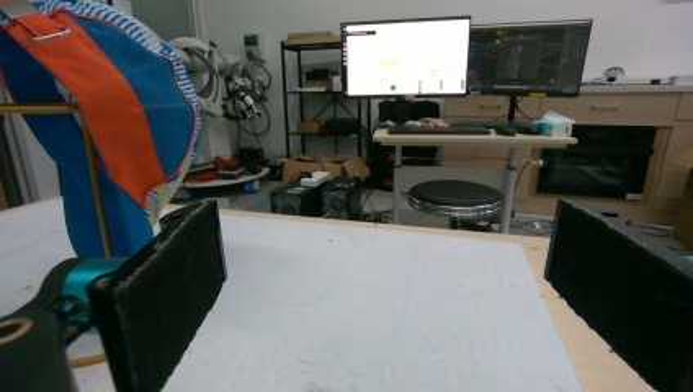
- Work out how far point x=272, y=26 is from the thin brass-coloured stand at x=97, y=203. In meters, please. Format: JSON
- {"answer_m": 3.47}
